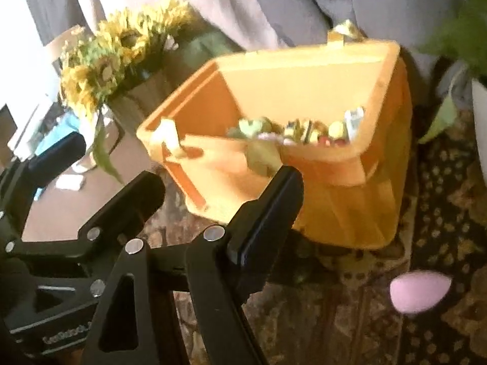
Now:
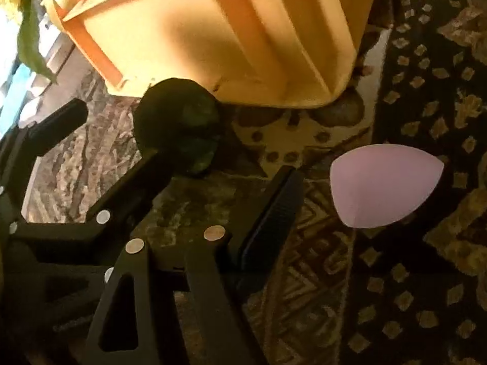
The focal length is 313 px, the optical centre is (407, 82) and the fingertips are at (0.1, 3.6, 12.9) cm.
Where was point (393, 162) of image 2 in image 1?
[422, 279]
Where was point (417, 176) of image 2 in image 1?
[436, 286]
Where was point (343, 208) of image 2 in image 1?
[396, 303]
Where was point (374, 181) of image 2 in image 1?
[412, 289]
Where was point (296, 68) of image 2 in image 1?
[366, 226]
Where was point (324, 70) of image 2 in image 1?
[380, 224]
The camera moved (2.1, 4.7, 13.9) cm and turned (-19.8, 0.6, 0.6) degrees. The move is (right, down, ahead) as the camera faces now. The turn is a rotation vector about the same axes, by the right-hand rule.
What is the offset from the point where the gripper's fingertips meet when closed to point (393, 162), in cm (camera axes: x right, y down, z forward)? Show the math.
In image 1: (422, 279)
Lens distortion: too large to triangulate
Estimated depth ~ 13.1 cm
Right of the camera = (x - centre x) * depth / focal length = (393 - 407) * 13.1 / 313 = -0.6 cm
Down from the camera = (y - centre y) * depth / focal length = (162 - 82) * 13.1 / 313 = 3.3 cm
From the fingertips = (right, down, depth) - fingertips = (-0.6, 3.3, 13.1) - (0.1, 3.6, 12.9) = (-0.7, -0.3, 0.2) cm
Would the fingertips close on that exact spot? yes
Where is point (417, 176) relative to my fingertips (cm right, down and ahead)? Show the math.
In image 1: (436, 286)
Lens distortion: too large to triangulate
Estimated depth ~ 13.1 cm
Right of the camera ~ 0.4 cm
Down from the camera ~ 4.1 cm
From the fingertips = (right, down, depth) - fingertips = (0.4, 4.1, 13.1) - (0.1, 3.6, 12.9) = (0.3, 0.5, 0.2) cm
Would the fingertips close on that exact spot? yes
